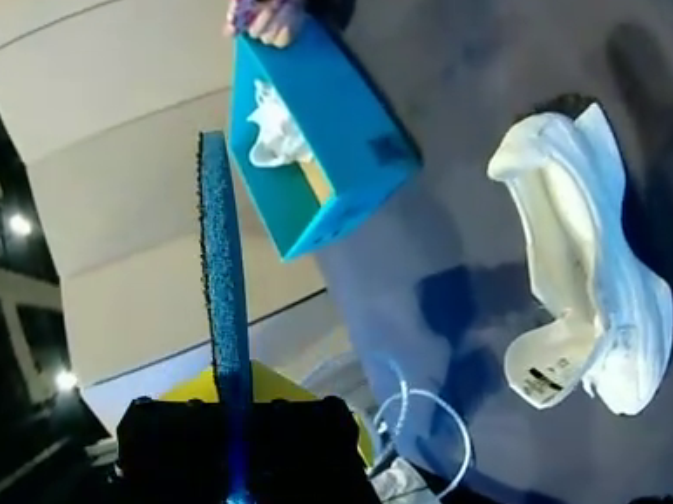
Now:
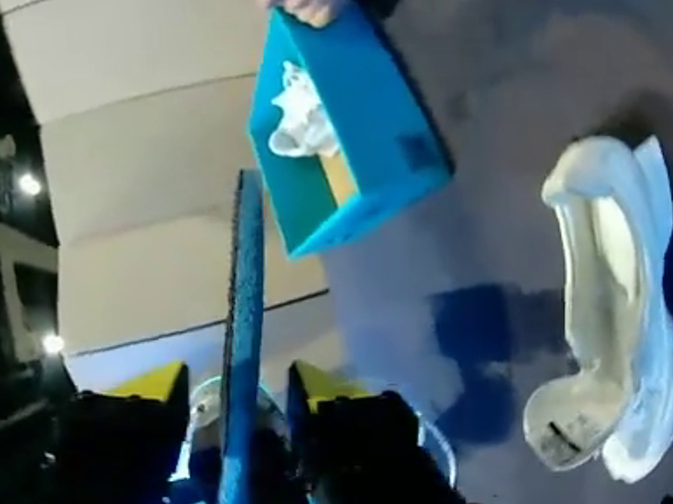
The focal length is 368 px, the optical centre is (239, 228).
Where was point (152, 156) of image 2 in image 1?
[139, 182]
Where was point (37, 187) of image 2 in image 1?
[28, 226]
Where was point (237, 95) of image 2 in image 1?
[216, 110]
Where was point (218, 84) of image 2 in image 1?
[195, 104]
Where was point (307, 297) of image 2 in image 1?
[308, 297]
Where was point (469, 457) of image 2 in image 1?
[473, 420]
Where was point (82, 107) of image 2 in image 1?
[65, 142]
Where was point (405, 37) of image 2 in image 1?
[362, 44]
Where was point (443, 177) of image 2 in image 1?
[414, 168]
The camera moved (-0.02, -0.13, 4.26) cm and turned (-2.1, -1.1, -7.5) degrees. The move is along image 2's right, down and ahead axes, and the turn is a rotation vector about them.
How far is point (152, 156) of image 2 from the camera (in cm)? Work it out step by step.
In image 1: (139, 182)
Lens distortion: small
Without the rotation = (139, 182) rotated by (2.1, 1.1, 7.5) degrees = (154, 156)
Parallax in x = 154 - 152 = 2 px, too small to triangulate
Depth by eye ≈ 217.8 cm
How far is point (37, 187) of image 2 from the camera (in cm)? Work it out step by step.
In image 1: (28, 226)
Lens distortion: too large to triangulate
Depth by eye ≈ 510.6 cm
